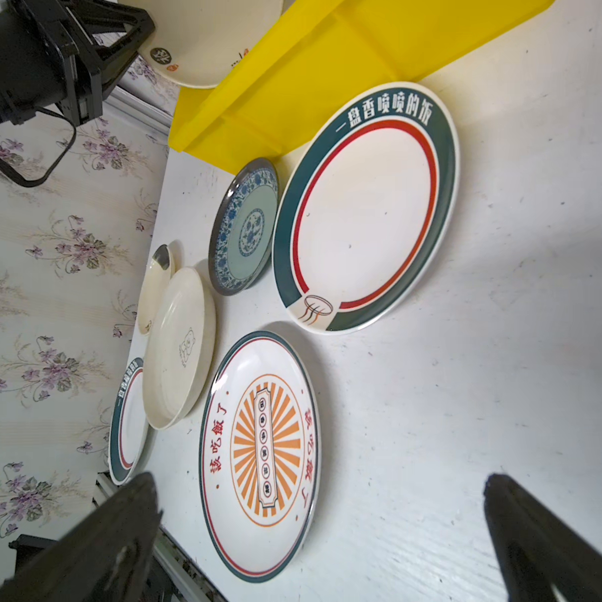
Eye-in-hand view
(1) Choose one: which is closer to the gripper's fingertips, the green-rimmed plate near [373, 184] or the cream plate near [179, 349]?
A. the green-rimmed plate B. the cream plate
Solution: A
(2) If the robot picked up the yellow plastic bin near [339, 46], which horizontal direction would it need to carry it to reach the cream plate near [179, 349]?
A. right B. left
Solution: B
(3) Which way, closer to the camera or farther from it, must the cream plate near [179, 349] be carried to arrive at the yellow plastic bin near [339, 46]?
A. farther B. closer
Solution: B
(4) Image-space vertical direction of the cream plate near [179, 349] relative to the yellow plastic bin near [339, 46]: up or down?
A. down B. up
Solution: A
